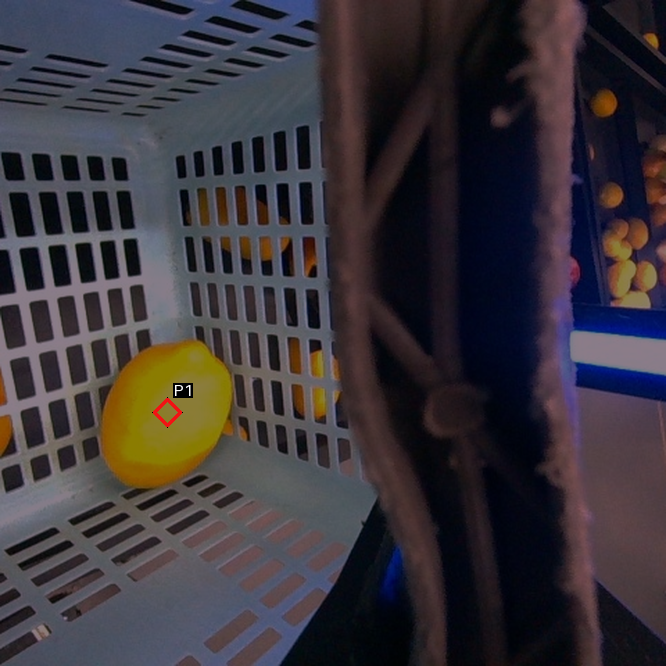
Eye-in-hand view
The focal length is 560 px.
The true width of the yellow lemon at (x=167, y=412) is 8 centimeters.
